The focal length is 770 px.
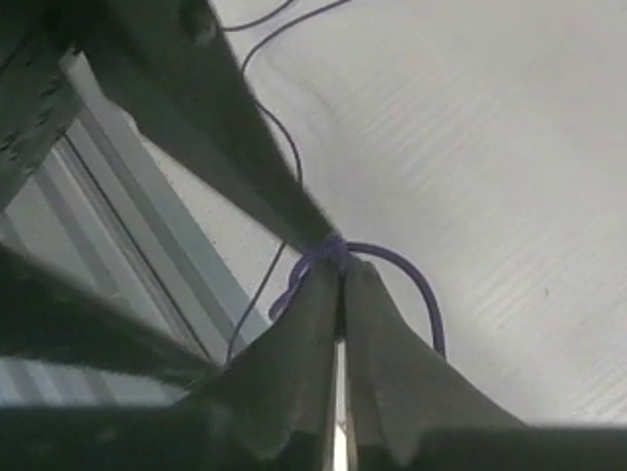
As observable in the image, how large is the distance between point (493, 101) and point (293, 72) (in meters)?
0.10

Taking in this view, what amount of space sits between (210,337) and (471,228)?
0.416 feet

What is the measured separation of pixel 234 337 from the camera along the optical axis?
351mm

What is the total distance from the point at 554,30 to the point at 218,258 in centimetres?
18.3

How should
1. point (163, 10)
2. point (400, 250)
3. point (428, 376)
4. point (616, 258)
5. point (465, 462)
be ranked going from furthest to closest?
point (400, 250)
point (616, 258)
point (163, 10)
point (428, 376)
point (465, 462)

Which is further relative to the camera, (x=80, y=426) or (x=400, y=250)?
(x=400, y=250)

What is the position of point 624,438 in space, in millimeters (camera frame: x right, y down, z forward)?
(13, 9, 33)

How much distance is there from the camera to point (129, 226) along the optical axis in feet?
1.23

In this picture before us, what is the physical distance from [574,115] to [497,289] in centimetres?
8.2

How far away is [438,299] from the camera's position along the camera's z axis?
328 millimetres

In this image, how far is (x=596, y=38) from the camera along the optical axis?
0.33 metres

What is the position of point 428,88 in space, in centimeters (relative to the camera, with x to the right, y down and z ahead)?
(5.2, -6.7, 34.5)

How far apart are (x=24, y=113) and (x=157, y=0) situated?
46 millimetres

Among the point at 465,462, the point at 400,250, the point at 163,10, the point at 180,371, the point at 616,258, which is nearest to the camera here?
the point at 465,462

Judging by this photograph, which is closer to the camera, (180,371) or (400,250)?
(180,371)

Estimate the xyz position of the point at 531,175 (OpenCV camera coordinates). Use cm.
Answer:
(9.3, -2.6, 32.5)

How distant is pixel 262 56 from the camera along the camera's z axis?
0.37m

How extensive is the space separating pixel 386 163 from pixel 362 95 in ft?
0.11

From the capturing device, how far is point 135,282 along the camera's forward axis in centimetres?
37.0

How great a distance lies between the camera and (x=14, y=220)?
39.5 cm

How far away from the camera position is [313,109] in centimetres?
35.9

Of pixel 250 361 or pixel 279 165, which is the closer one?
pixel 250 361

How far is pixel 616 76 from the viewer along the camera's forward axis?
0.32 meters
